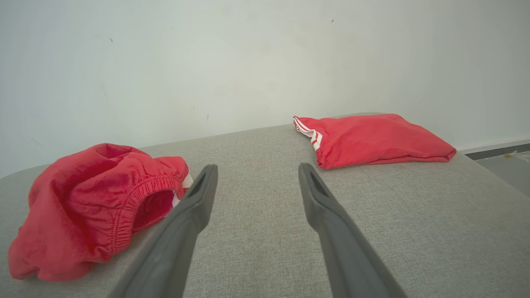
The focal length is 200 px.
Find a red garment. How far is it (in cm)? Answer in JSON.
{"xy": [102, 193], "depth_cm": 20.3}
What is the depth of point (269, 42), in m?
0.54
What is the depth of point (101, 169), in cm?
21.3
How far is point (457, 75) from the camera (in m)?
0.60
